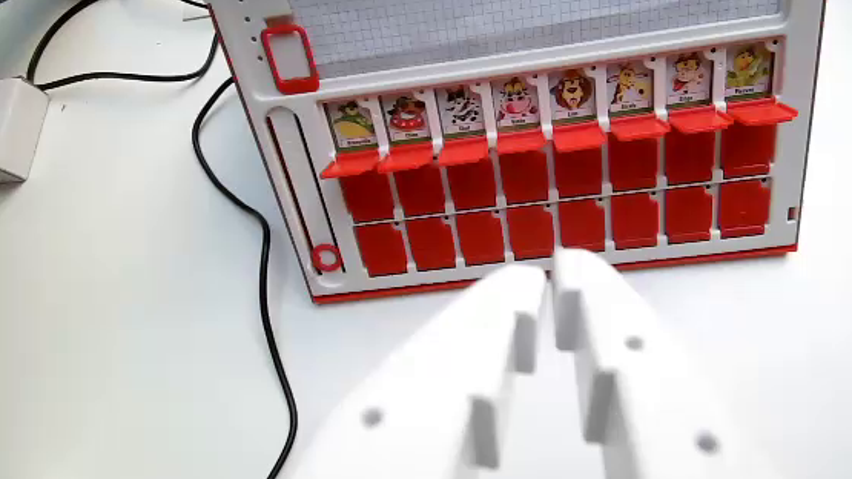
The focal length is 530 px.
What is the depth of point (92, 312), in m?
0.367
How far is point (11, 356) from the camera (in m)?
0.362
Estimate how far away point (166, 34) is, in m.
0.467
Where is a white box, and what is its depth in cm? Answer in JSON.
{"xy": [16, 126], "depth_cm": 41.8}
